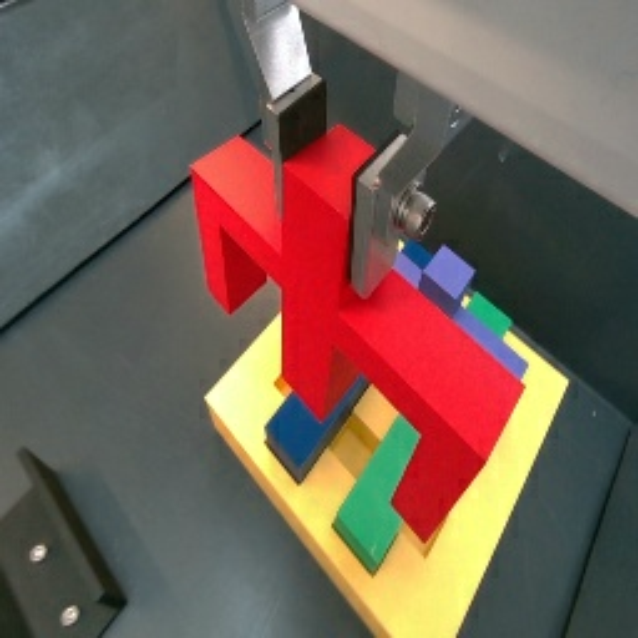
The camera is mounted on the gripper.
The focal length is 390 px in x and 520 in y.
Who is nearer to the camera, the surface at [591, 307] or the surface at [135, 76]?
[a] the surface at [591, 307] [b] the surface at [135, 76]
[a]
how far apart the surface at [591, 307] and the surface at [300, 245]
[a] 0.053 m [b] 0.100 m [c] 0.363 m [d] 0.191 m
[c]
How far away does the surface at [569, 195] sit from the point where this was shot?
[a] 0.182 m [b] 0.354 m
[b]
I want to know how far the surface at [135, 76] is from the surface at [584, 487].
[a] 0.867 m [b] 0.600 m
[b]
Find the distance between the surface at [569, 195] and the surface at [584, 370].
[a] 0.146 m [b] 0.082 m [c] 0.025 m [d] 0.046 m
[a]
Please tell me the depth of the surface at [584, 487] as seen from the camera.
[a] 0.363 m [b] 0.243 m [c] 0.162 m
[a]
